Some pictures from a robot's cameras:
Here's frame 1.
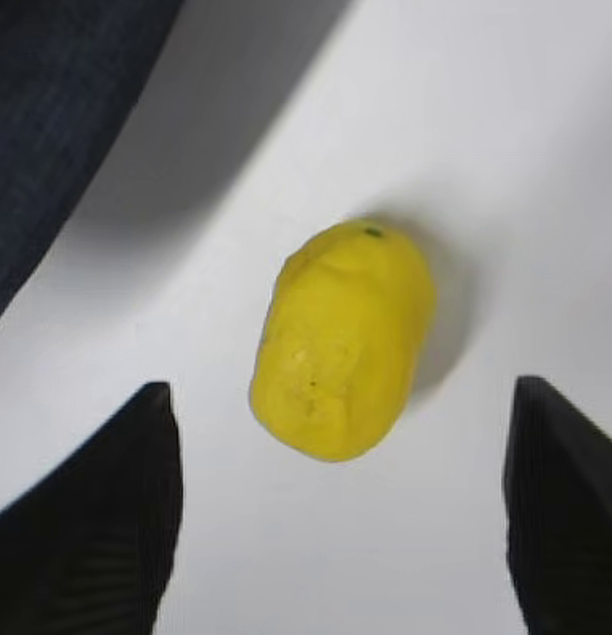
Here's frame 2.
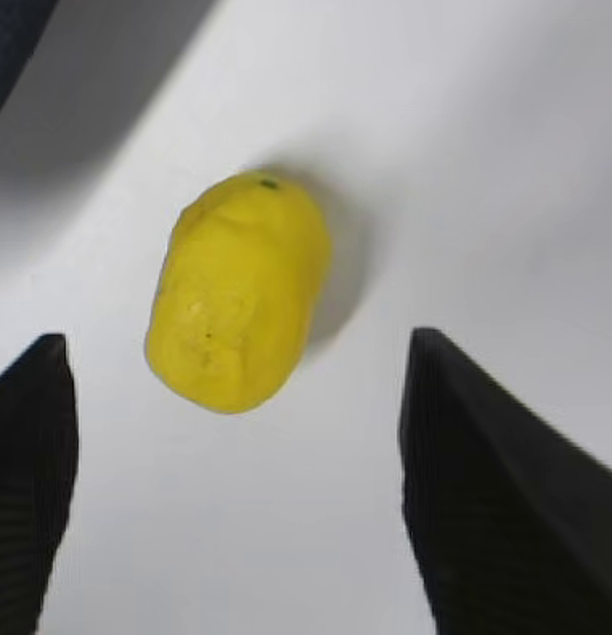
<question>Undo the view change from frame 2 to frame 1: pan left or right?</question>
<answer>right</answer>
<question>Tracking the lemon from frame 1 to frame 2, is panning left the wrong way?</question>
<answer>no</answer>
